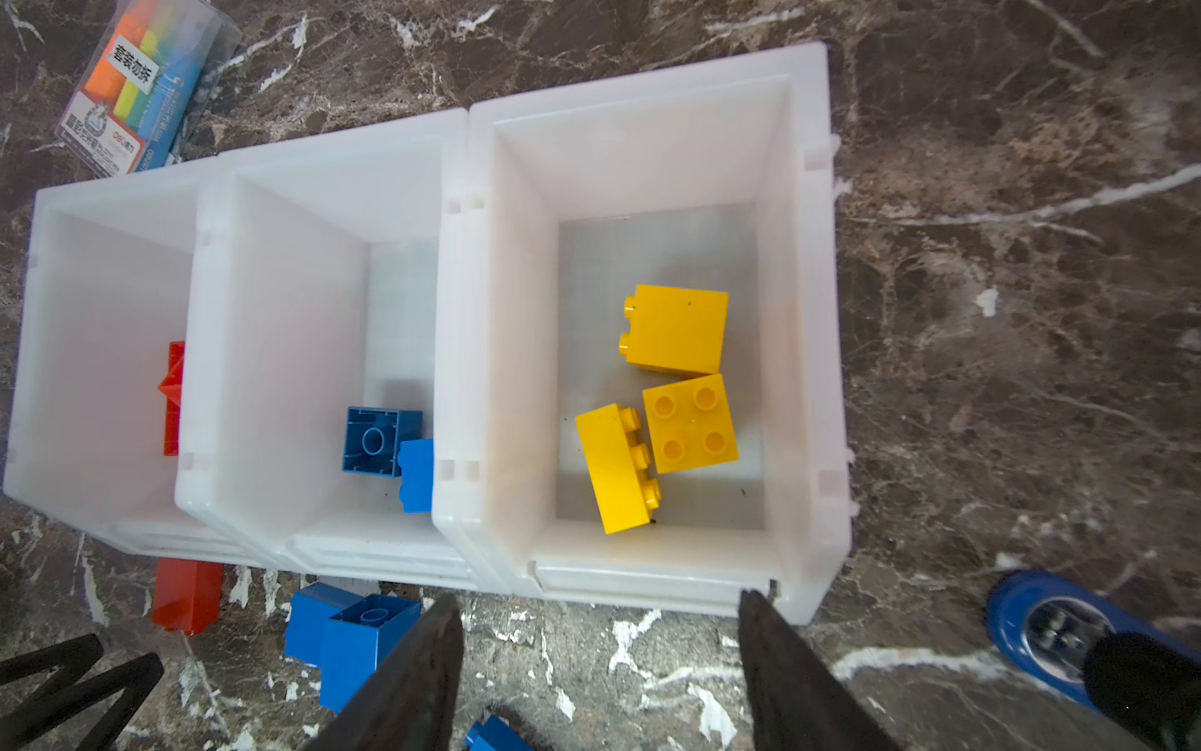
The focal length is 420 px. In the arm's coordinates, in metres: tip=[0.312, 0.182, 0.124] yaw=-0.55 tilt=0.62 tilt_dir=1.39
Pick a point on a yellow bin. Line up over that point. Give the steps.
Yellow bin: pixel (802, 326)
Where the gripper would land: (643, 530)
Gap right in the picture ≈ 0.053 m
Gap up in the picture ≈ 0.067 m
Picture right, in the arm's axes = (cos(yaw), sin(yaw)) = (cos(-0.55), sin(-0.55)) = (0.853, -0.523)
Picture up, in the arm's axes = (-sin(yaw), cos(yaw)) = (0.523, 0.853)
Move = gap right * picture right + gap up * picture up = 0.053 * (0.853, -0.523) + 0.067 * (0.523, 0.853) = (0.080, 0.029) m
Target = tip + move = (0.312, 0.182) + (0.080, 0.029) = (0.392, 0.211) m
Distance to move = sqrt(0.080^2 + 0.029^2) = 0.085 m
Lined up to begin with (within 0.02 m)? 0.085 >= 0.02, so no
